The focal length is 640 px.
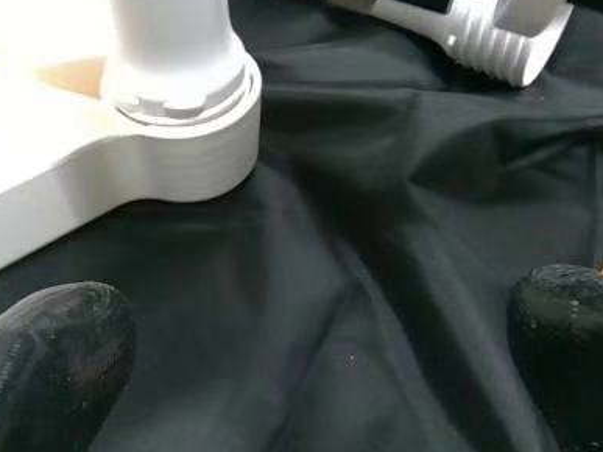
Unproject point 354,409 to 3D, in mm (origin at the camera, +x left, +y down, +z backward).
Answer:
(-15, 52, -179)

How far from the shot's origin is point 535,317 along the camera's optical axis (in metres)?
0.093

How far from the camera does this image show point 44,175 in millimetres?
198

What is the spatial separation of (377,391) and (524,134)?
0.421 ft

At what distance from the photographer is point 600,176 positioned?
245mm

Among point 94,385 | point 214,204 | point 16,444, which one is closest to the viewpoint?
point 16,444

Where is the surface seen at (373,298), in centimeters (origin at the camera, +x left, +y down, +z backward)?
(-2.3, 2.3, -20.5)

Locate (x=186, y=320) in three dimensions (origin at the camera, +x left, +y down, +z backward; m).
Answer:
(0.037, 0.030, -0.197)

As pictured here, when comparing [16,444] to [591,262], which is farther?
[591,262]

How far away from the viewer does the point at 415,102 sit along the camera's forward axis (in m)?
0.267

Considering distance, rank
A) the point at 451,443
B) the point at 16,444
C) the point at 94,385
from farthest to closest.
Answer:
the point at 451,443 > the point at 94,385 > the point at 16,444

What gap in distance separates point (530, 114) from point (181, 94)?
14.4cm

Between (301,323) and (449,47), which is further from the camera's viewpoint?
(449,47)

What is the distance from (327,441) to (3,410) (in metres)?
0.124

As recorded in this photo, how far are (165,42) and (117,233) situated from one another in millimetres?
70

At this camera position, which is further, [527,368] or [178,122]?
[178,122]

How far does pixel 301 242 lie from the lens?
21.9 cm

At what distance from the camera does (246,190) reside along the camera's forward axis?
23.5 cm

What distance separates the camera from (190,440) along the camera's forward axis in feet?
0.561

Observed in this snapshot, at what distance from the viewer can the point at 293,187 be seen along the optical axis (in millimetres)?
237

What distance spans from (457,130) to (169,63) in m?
0.120

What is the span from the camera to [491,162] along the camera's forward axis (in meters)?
0.247
